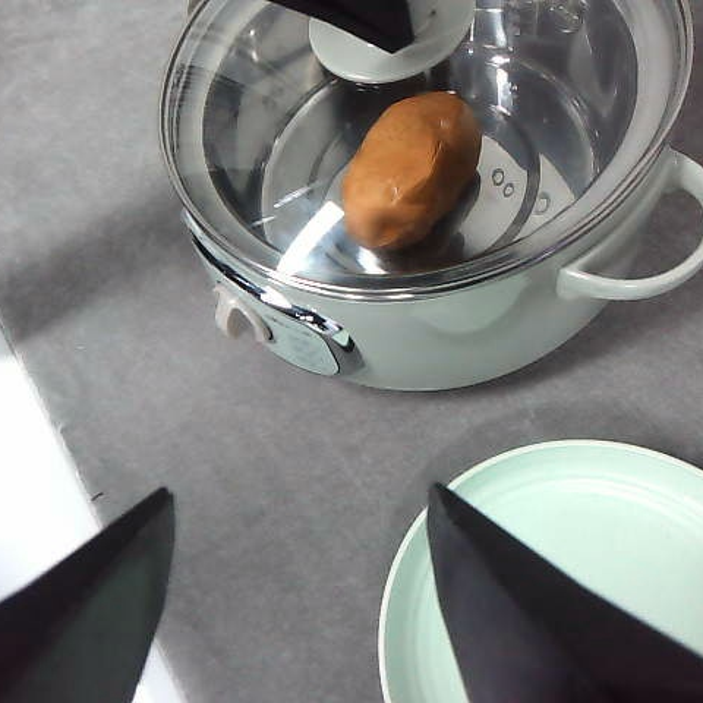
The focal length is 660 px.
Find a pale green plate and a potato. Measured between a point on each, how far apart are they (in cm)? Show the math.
Pale green plate: at (648, 530), depth ≈ 33.1 cm
Potato: at (413, 164), depth ≈ 33.0 cm
Offset across the image ≈ 21.6 cm
Depth offset = 33.1 - 33.0 = 0.1 cm
Straight-line distance = √(offset across the image² + depth offset²) = √(21.6² + 0.1²) = 21.6 cm
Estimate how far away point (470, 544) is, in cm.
10.0
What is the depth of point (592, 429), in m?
0.36
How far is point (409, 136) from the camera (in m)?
0.34
